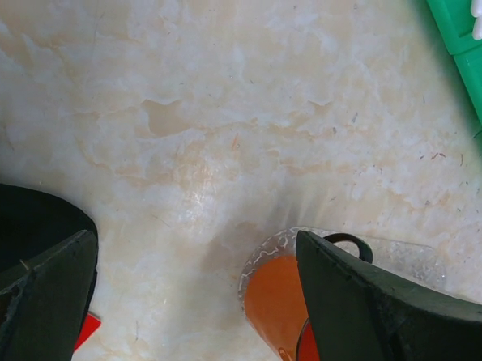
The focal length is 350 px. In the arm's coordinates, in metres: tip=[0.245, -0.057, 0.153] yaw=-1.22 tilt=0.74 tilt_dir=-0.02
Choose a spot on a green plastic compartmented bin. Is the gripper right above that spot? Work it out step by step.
Green plastic compartmented bin: pixel (475, 53)
Going straight down, the gripper lands at: (137, 186)
Offset right in the image ≈ 0.302 m
Offset up in the image ≈ 0.116 m
Image right, in the arm's axes = (cos(yaw), sin(yaw)) = (cos(-1.22), sin(-1.22)) = (0.344, -0.939)
Image up, in the arm's axes = (-sin(yaw), cos(yaw)) = (0.939, 0.344)
Move = offset right × image right + offset up × image up = 0.302 × (0.344, -0.939) + 0.116 × (0.939, 0.344) = (0.213, -0.244) m
New position = tip + move = (0.245, -0.057) + (0.213, -0.244) = (0.458, -0.301) m
Length of the move = √(0.213² + (-0.244)²) = 0.324 m
Lined up (within 0.02 m)? 0.324 ≥ 0.02, so no
